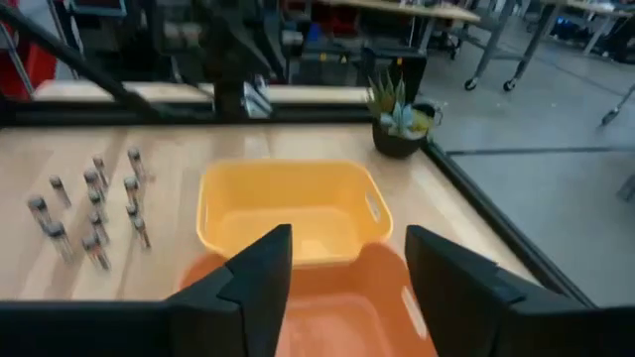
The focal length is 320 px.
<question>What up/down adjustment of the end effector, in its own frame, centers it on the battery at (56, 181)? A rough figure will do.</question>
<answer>Down 8 cm</answer>
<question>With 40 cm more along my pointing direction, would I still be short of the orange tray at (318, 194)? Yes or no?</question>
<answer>No</answer>
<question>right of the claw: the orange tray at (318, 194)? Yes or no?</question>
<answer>No</answer>
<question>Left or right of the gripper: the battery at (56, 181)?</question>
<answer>Left</answer>
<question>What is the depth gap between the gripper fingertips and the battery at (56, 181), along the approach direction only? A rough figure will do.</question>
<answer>25 cm</answer>
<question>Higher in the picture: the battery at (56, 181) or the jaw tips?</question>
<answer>The battery at (56, 181)</answer>
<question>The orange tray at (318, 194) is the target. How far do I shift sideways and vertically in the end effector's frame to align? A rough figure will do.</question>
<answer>Left 1 cm; down 12 cm</answer>
